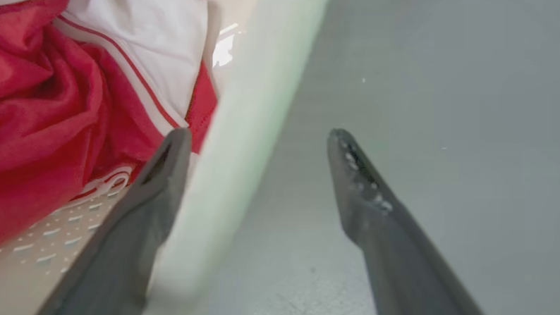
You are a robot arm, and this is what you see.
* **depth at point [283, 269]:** 25.1 centimeters
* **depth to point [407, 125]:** 22.5 centimeters
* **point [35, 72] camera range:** 16.9 centimeters
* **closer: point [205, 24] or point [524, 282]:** Point [205, 24]
